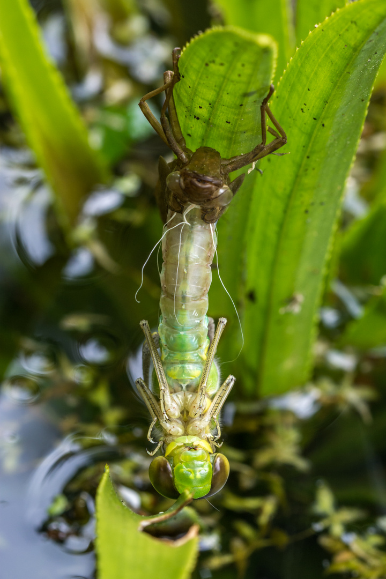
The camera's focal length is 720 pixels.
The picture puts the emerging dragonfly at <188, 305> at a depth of 8 cm.
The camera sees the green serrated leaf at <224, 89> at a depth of 7 cm.
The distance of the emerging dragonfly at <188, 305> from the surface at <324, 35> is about 3 cm.
